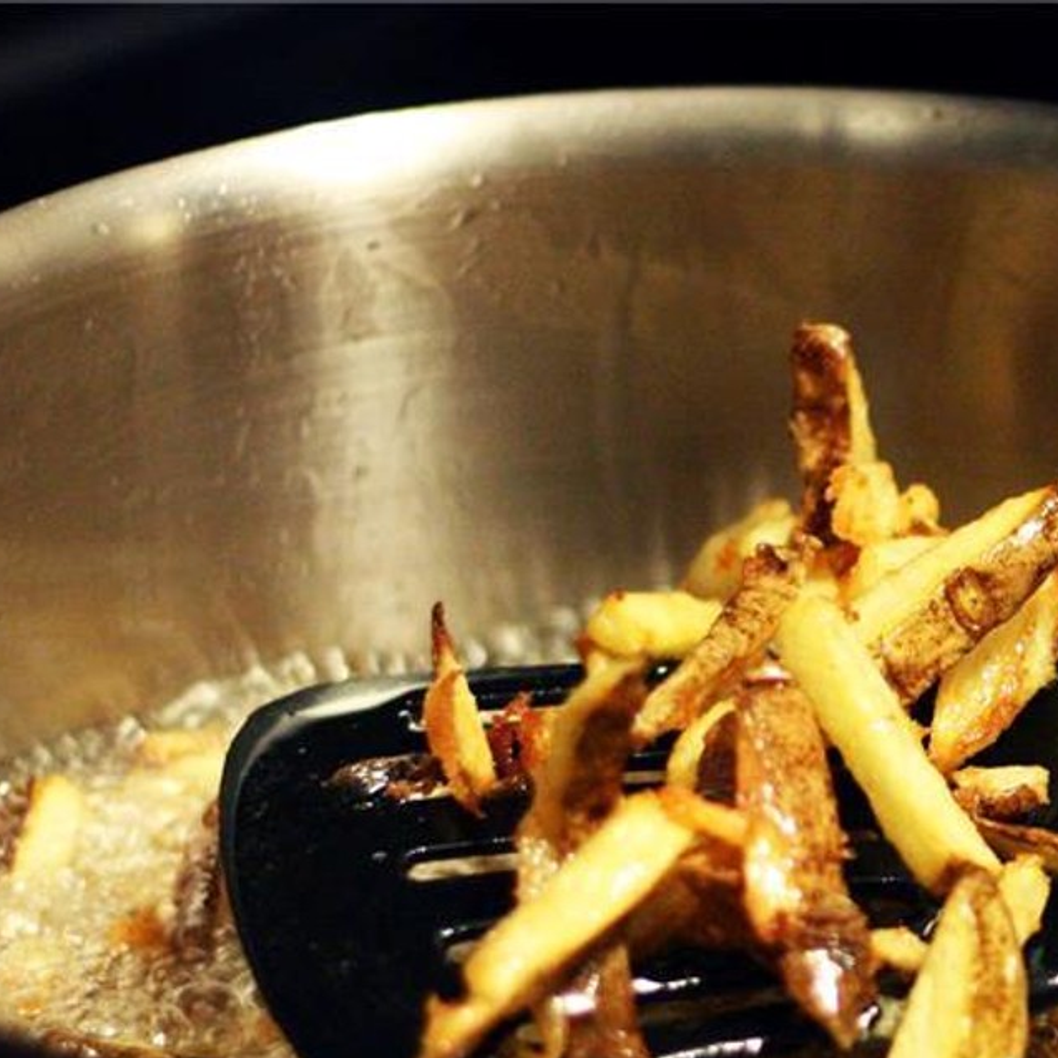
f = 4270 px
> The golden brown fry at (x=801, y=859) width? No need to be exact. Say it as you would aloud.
One centimetre.
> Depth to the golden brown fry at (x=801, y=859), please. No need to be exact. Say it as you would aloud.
Forty-nine centimetres.
